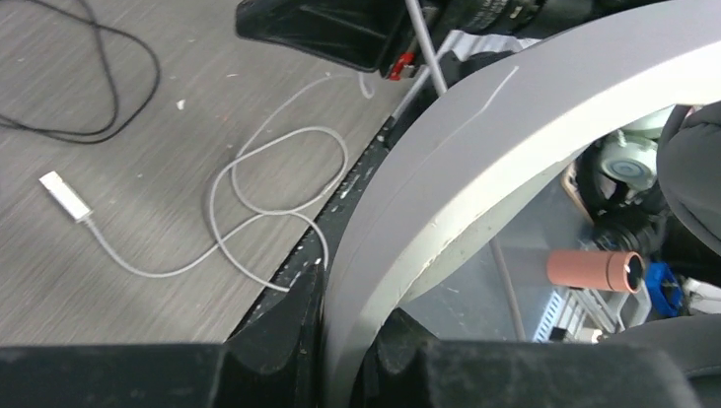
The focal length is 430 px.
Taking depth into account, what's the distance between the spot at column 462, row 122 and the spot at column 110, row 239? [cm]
About 39.7 centimeters.
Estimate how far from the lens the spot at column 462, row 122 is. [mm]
About 80 millimeters.
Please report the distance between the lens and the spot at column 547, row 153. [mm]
About 67 millimeters.
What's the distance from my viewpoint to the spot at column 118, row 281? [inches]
About 15.2 inches.
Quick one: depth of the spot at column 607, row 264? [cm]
About 68.1 centimeters.
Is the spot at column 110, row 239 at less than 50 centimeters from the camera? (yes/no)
Yes.
